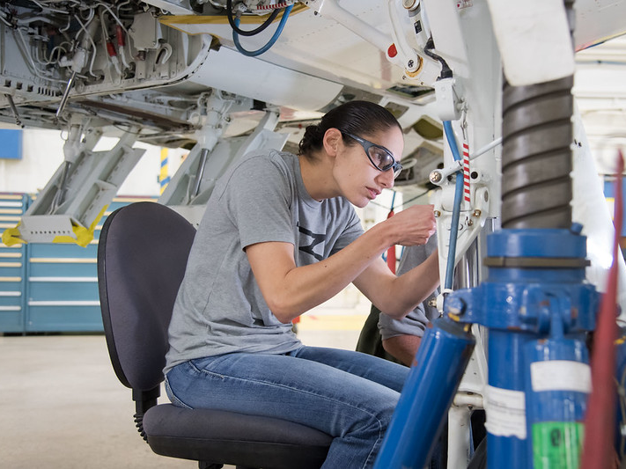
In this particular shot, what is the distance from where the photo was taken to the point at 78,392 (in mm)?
3874

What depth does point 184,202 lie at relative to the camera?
12.1 feet

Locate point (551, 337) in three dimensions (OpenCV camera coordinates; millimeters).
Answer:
(215, 93, 555)

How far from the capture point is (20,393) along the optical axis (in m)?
3.83

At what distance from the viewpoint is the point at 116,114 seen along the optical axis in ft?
13.5

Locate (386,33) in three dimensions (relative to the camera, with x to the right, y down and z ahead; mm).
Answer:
(315, -854, 2624)

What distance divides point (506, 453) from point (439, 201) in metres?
0.60

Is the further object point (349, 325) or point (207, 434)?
point (349, 325)

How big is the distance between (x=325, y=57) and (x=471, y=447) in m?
2.66

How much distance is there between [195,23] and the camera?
292 centimetres

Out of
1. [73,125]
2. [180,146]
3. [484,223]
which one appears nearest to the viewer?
[484,223]

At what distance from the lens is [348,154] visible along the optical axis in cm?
142

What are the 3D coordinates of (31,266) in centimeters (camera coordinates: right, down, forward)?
(-296, 33, 651)

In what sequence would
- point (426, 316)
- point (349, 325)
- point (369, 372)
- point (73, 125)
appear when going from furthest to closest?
1. point (349, 325)
2. point (73, 125)
3. point (426, 316)
4. point (369, 372)

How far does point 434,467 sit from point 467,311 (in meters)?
0.66

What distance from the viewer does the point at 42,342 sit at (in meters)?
6.14

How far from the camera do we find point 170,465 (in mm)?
2552

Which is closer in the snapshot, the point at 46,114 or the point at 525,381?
the point at 525,381

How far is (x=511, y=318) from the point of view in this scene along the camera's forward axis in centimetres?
57

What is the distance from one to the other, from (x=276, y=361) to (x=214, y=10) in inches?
86.6

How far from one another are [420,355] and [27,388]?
3.94 m

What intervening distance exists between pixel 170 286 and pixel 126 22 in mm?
2320

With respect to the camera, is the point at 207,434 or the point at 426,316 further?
the point at 426,316
